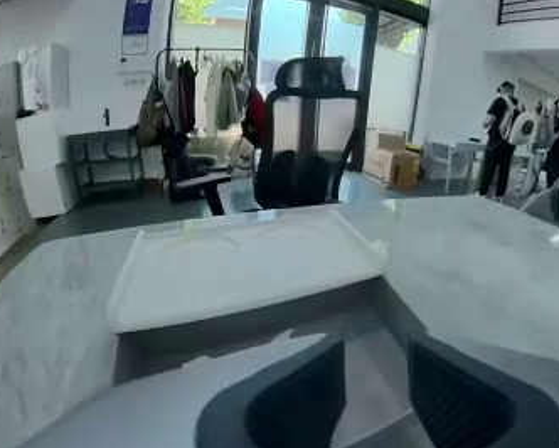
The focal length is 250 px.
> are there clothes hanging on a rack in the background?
yes, there are clothes hanging on a rack by the windows.
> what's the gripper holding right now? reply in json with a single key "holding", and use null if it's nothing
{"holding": null}
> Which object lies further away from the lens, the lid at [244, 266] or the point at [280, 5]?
The point at [280, 5] is more distant.
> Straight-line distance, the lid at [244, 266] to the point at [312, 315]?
It's about 82 mm.
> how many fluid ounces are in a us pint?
16 fluid ounces
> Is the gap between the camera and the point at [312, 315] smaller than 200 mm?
No.
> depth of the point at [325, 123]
It's roughly 999 mm from the lens.
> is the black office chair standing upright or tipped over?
the chair is standing upright.
